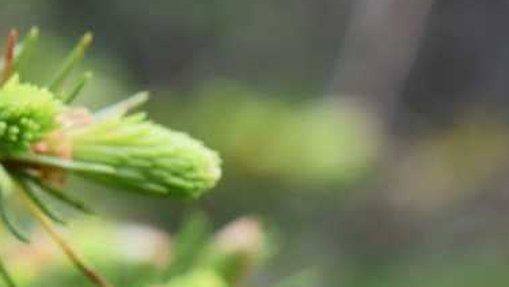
For the new growth bud near [145, 157], the width is 1.0 centimetres.
A ruler laid along the new growth bud near [145, 157] would read about 2.3 centimetres.
The estimated depth of the new growth bud near [145, 157] from the camera is 25.6 centimetres.
